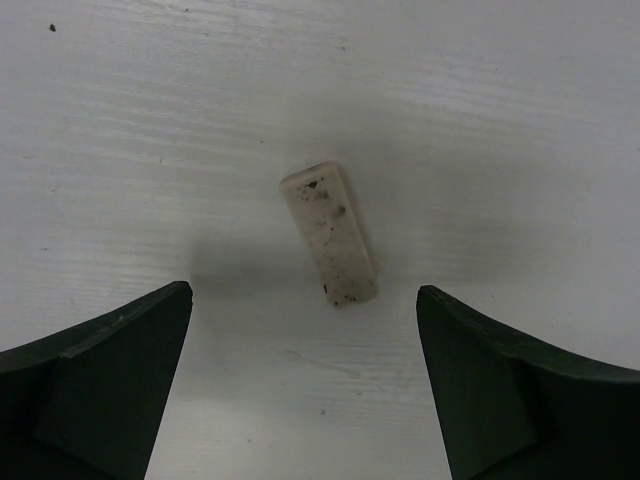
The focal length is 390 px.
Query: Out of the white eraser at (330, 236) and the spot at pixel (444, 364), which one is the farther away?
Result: The white eraser at (330, 236)
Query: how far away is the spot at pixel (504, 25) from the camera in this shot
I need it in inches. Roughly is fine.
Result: Approx. 5 inches
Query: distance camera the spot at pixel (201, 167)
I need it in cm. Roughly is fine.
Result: Approx. 14 centimeters
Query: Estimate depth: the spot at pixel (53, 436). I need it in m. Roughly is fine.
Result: Approx. 0.07 meters
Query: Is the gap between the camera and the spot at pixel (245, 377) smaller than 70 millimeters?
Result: No
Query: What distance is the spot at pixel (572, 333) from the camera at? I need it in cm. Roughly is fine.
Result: Approx. 17 centimeters
